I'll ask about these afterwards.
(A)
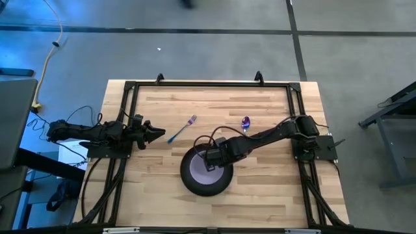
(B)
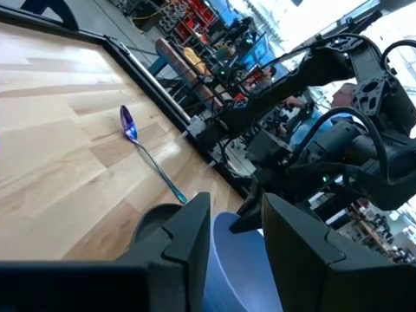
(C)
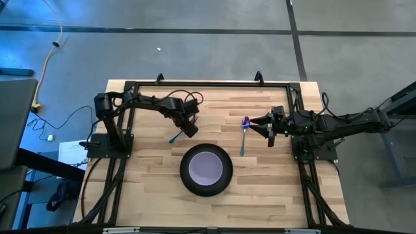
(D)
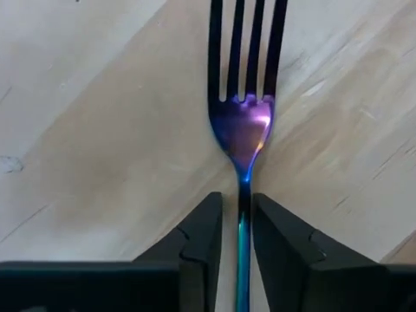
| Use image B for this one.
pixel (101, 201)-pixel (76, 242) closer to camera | pixel (76, 242) |
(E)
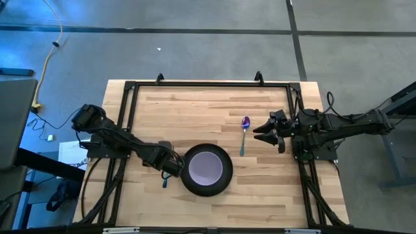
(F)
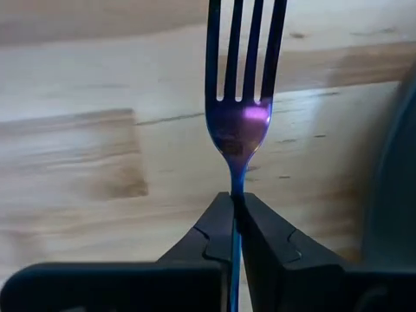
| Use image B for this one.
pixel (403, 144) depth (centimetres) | 31.5 |
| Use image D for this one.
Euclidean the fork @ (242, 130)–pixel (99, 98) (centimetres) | 5.0 |
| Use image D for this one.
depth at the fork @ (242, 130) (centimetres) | 9.7 |
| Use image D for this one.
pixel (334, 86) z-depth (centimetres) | 10.0 |
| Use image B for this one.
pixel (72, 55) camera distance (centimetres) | 56.3 |
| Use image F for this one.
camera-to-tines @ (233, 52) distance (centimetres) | 9.9 |
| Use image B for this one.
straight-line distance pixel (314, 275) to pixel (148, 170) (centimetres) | 44.3 |
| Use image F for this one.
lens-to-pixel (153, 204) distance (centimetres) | 14.8 |
